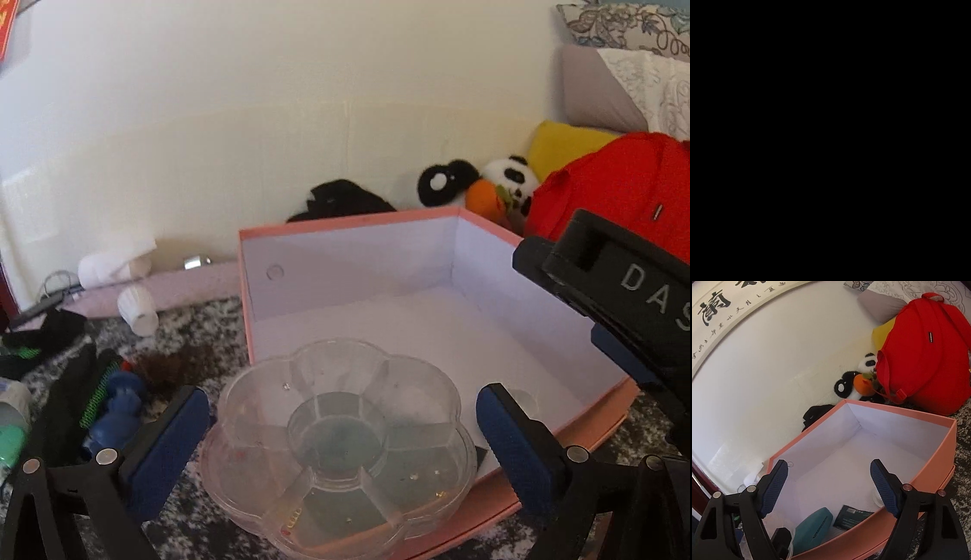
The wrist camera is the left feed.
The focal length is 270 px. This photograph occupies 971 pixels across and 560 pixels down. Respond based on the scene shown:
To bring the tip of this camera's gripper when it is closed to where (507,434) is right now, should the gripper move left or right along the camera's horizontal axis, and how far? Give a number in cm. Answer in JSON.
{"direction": "right", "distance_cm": 5.4}

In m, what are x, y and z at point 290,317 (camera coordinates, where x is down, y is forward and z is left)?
(0.037, 0.392, 0.066)

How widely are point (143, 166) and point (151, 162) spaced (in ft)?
0.069

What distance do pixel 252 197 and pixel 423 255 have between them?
398 mm

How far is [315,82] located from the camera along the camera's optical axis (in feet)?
1.661

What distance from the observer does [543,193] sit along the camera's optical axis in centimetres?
39.2

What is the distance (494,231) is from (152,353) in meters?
0.488

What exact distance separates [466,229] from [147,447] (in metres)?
0.433

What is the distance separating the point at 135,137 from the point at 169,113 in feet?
0.319

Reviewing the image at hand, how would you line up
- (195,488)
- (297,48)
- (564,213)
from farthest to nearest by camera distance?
(297,48)
(564,213)
(195,488)

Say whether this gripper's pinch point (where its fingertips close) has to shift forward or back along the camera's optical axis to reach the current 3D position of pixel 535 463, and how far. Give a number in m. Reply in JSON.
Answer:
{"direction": "back", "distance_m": 0.073}

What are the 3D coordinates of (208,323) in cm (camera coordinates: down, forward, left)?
(4.7, 39.1, 19.1)

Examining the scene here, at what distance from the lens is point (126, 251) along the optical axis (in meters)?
0.523

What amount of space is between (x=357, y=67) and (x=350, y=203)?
0.325m

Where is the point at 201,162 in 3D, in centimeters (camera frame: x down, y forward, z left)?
(-27.7, 53.6, 29.9)

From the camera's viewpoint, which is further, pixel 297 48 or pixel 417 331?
pixel 297 48

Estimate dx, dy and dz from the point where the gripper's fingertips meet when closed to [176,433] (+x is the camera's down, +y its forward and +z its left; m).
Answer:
(0.012, -0.054, 0.054)

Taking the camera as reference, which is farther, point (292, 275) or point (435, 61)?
point (435, 61)

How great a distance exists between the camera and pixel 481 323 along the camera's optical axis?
14.55 inches

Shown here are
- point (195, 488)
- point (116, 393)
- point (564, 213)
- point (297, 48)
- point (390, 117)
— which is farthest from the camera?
point (390, 117)

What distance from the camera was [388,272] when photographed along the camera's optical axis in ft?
1.352

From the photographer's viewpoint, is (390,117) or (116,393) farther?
(390,117)

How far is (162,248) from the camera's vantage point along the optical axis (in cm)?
60.0

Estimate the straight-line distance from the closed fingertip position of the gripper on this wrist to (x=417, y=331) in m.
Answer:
0.253

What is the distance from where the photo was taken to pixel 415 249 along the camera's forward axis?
1.334ft

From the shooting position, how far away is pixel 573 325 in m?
0.241

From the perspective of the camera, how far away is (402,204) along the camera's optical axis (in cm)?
69.0
